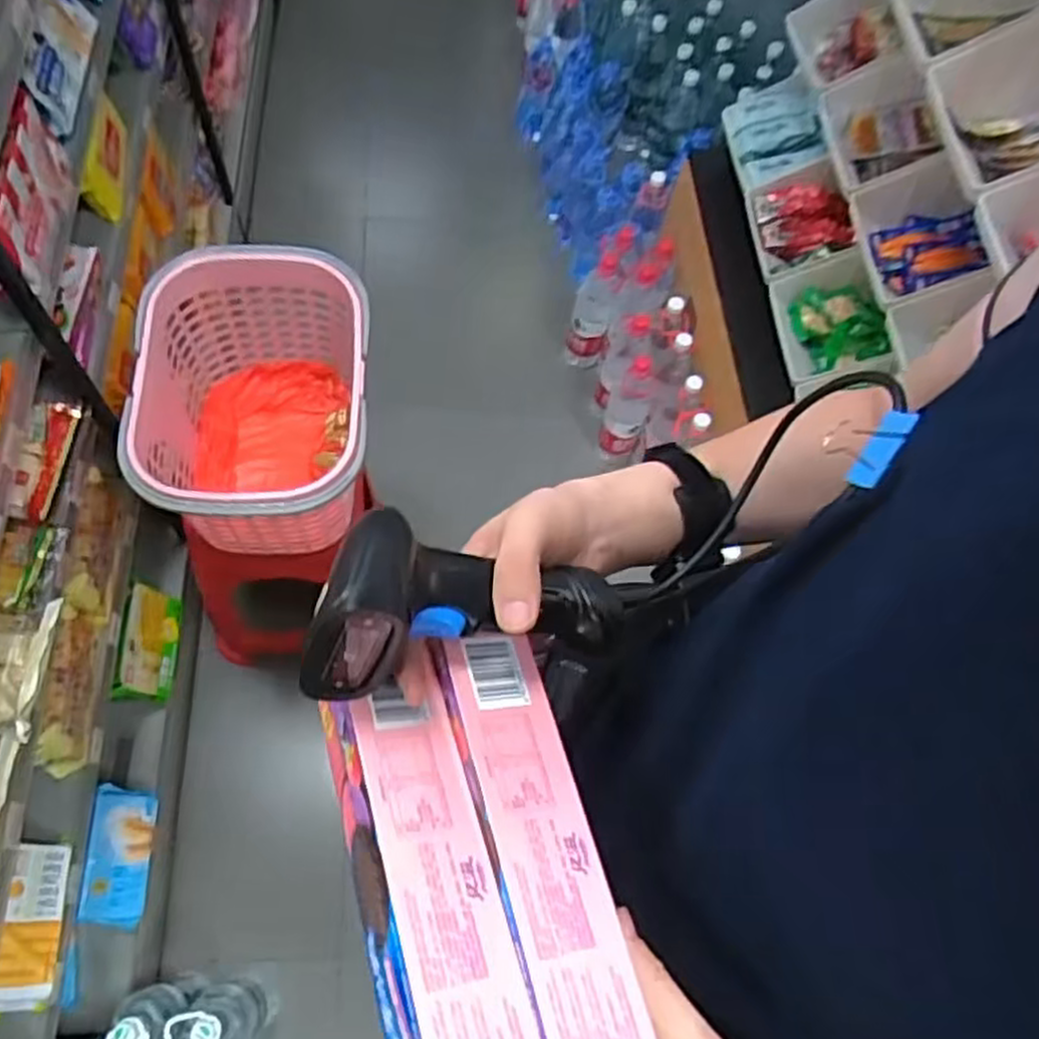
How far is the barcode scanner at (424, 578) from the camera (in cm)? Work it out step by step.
Endpoints: (300, 672), (620, 598)
Physical span ≈ 16.2 cm
Span in the image = √((620 - 300)² + (672 - 598)²) = 328 px
Focal length ≈ 770 px
Distance from the camera = focal length × physical span / span in the image = 770 × 16.2 / 328 = 38.0 cm
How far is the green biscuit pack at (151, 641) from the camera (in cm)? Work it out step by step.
Endpoints: (156, 588), (138, 699)
Physical span ≈ 20.6 cm
Span in the image = √((156 - 138)² + (699 - 588)²) = 112 px
Distance from the camera = focal length × physical span / span in the image = 770 × 20.6 / 112 = 141.6 cm
